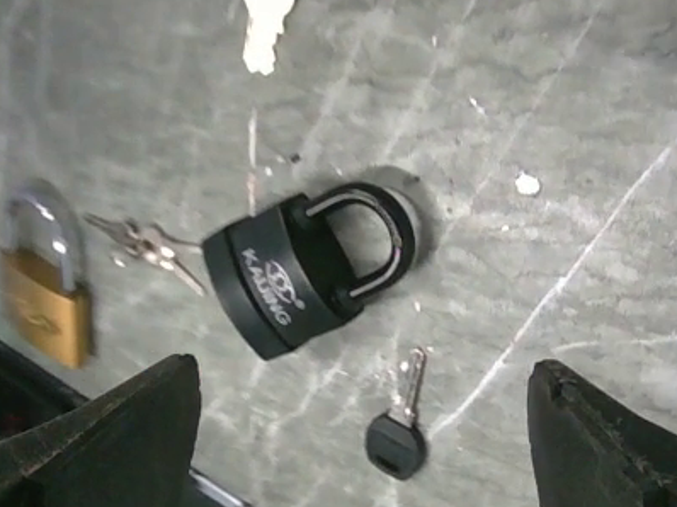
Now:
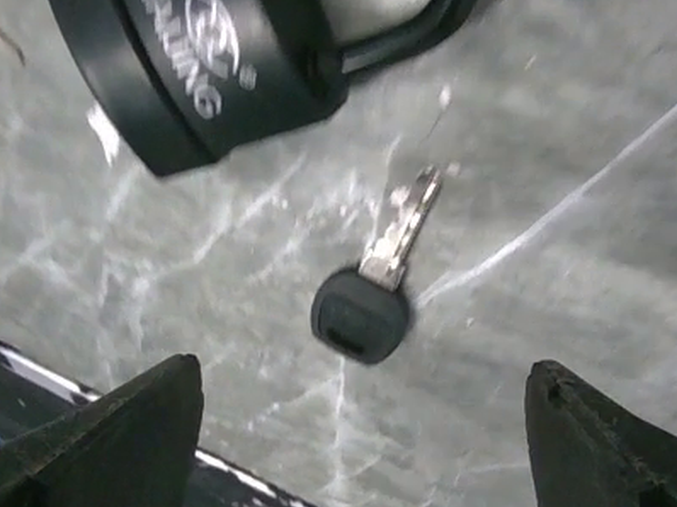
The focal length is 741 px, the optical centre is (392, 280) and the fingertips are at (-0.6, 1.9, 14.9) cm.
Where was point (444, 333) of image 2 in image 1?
[447, 457]
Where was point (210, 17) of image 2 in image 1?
[279, 273]
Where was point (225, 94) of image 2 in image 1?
[290, 312]
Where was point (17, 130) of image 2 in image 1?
[203, 332]
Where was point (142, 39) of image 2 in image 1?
[248, 285]
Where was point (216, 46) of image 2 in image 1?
[283, 288]
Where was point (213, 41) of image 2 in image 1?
[281, 285]
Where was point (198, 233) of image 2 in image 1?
[301, 393]
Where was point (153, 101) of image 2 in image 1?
[255, 316]
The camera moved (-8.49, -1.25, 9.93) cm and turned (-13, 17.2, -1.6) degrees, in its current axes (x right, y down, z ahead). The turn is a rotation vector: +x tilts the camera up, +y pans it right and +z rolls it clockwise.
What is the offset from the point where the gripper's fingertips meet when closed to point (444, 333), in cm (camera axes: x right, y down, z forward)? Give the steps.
In image 1: (447, 457)
Lens distortion: small
With the camera's turn undone = (447, 457) rotated by (13, -17.2, 1.6) degrees = (220, 285)
Parallax in x = 220 − 444 = -224 px
Pixels from centre = 220 − 392 = -172 px
Depth = (focal length × move right − pixels from centre × move ahead) / parallax = (741 × (-8.49) − (-172) × 9.93) / (-224) = (-6291.09 − (-1707.96)) / (-224) = -4583.13 / (-224) = 20.5 cm
Right of the camera = (x − centre x) × depth / focal length = (444 − 392) × 20.5 / 741 = 1.4 cm
Down from the camera = (y − centre y) × depth / focal length = (333 − 280) × 20.5 / 741 = 1.5 cm
From the fingertips = (right, down, depth) − fingertips = (1.4, 1.5, 20.5) − (-0.6, 1.9, 14.9) = (2.0, -0.4, 5.6) cm
Would closing now pinch that exact spot? no
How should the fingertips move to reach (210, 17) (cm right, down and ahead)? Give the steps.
In image 1: (279, 273)
Lens distortion: small
With the camera's turn undone = (279, 273) rotated by (13, -17.2, 1.6) degrees = (27, 84)
Parallax in x = 27 − 210 = -183 px
Pixels from centre = 27 − 392 = -365 px
Depth = (focal length × move right − pixels from centre × move ahead) / parallax = (741 × (-8.49) − (-365) × 9.93) / (-183) = (-6291.09 − (-3624.45)) / (-183) = -2666.64 / (-183) = 14.6 cm
Right of the camera = (x − centre x) × depth / focal length = (210 − 392) × 14.6 / 741 = -3.6 cm
Down from the camera = (y − centre y) × depth / focal length = (17 − 280) × 14.6 / 741 = -5.2 cm
From the fingertips = (right, down, depth) − fingertips = (-3.6, -5.2, 14.6) − (-0.6, 1.9, 14.9) = (-3.0, -7.1, -0.3) cm
Would closing now pinch that exact spot? no
